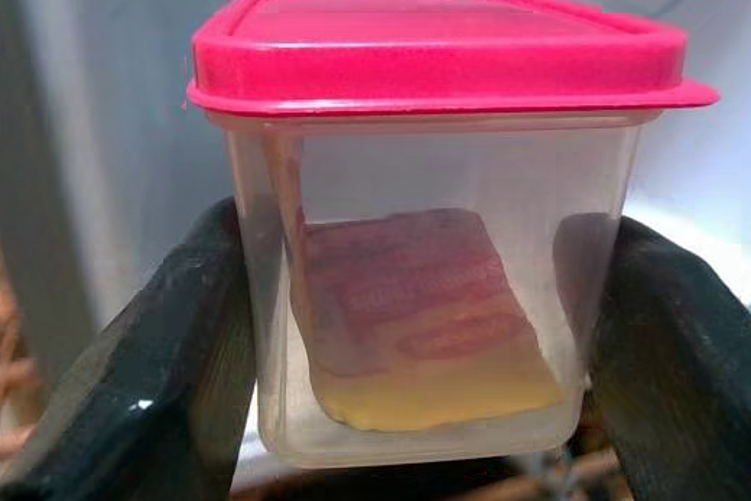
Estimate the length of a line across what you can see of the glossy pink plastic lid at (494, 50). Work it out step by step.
Real size ~ 5.9 cm
Edges: (191, 50), (685, 50)
Size in pixels = 685 - 191 = 494 px
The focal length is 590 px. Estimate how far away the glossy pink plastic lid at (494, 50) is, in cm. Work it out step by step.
Depth = focal length * real size / size in pixels = 590 * 5.9 / 494 = 7.0 cm
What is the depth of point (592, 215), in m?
0.08
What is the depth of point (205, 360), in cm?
6.3
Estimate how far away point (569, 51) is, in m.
0.07
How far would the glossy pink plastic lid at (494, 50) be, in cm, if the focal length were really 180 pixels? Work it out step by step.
Depth = focal length * real size / size in pixels = 180 * 5.9 / 494 = 2.1 cm
